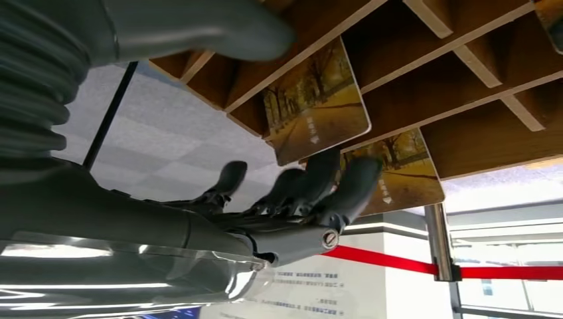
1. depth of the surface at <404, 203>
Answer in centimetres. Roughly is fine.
17 centimetres
